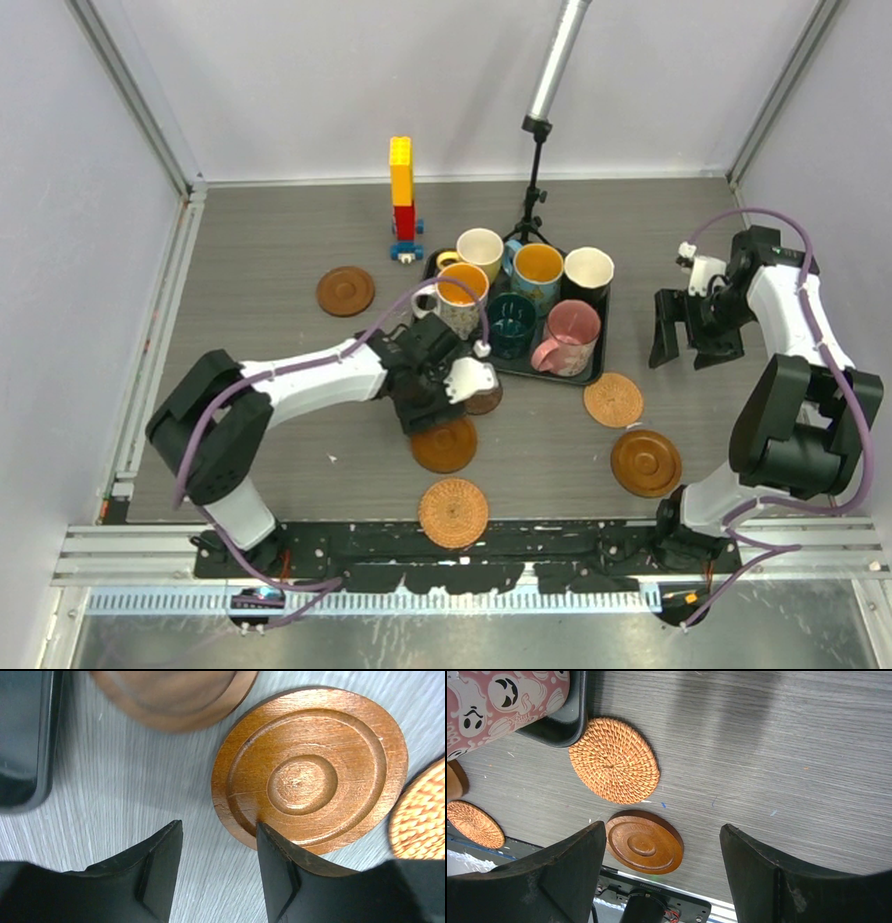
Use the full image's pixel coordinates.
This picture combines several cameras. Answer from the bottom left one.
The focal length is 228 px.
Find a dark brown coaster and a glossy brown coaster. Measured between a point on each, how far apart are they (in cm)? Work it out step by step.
Dark brown coaster: at (172, 697), depth ≈ 11.7 cm
Glossy brown coaster: at (310, 776), depth ≈ 13.4 cm
Offset across the image ≈ 8.7 cm
Depth offset = 13.4 - 11.7 = 1.7 cm
Straight-line distance = √(offset across the image² + depth offset²) = √(8.7² + 1.7²) = 8.9 cm
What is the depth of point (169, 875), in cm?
11.1
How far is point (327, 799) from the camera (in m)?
0.139
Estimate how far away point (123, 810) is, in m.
0.162
